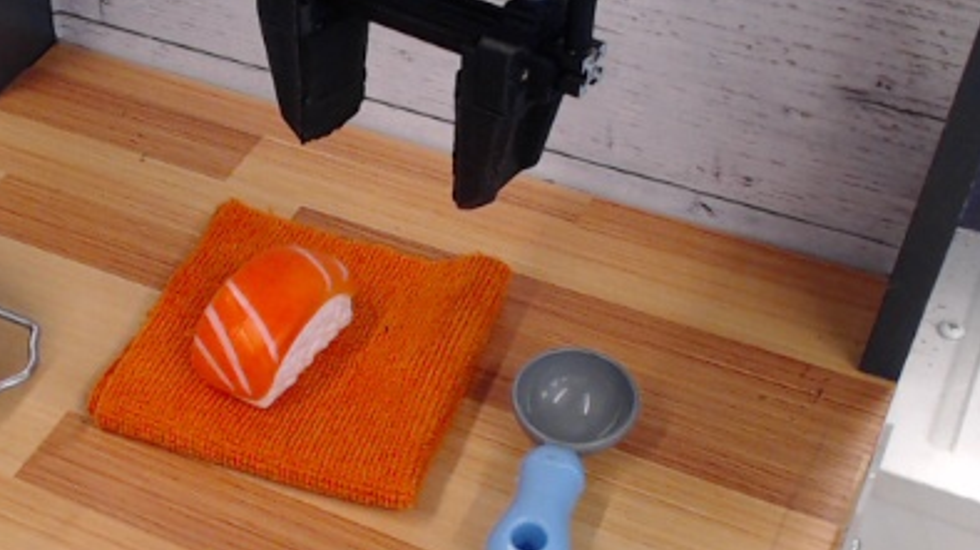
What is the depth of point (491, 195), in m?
0.37
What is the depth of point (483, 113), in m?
0.35
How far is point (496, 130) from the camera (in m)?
0.35
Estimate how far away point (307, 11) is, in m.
0.38
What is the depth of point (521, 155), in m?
0.38
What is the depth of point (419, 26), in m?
0.37
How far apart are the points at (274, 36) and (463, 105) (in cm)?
5.8
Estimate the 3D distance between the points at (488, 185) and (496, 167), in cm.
0.6
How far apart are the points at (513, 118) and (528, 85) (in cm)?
0.8
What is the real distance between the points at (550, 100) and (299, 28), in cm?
6.5
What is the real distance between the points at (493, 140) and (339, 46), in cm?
6.2
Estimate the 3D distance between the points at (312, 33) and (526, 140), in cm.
6.1
